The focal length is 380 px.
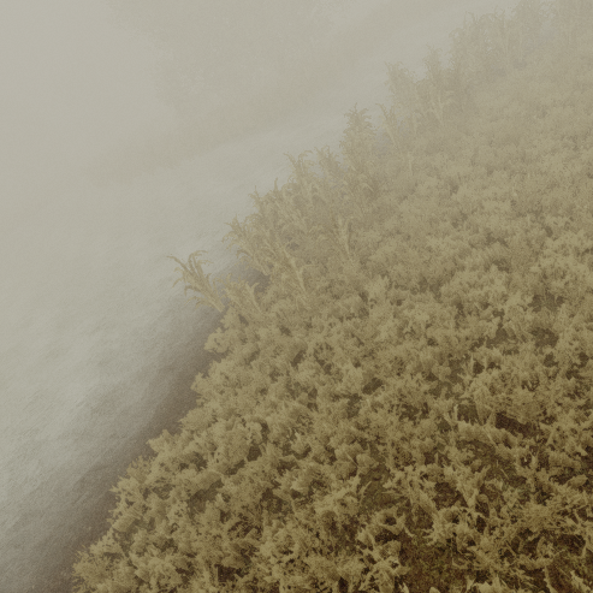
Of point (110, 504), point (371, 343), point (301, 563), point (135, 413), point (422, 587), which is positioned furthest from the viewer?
point (135, 413)

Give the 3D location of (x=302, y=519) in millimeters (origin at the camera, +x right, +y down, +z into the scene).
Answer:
(78, 2851, 5022)

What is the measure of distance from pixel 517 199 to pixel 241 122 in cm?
2142

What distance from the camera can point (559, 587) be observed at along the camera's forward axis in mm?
3841

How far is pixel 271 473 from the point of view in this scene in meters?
5.85

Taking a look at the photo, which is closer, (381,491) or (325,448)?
(381,491)

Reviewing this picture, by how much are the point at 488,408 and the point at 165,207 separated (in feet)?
64.4

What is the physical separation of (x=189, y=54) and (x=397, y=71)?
2590 cm

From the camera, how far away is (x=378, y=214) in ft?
30.1

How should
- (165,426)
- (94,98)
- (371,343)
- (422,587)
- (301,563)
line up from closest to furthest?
(422,587) < (301,563) < (371,343) < (165,426) < (94,98)

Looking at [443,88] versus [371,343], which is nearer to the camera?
[371,343]

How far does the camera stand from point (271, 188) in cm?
1571

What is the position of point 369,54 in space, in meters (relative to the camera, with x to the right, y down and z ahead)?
(4.94, -16.28, 25.48)

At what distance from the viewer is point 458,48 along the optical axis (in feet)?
45.3

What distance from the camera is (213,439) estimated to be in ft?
22.4

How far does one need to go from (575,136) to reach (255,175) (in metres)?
12.6

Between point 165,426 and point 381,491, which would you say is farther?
point 165,426

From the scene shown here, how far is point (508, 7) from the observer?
2012 centimetres

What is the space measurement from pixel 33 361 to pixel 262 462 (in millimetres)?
11809

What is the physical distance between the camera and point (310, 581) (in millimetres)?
4251

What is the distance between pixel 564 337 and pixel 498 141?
20.9 feet
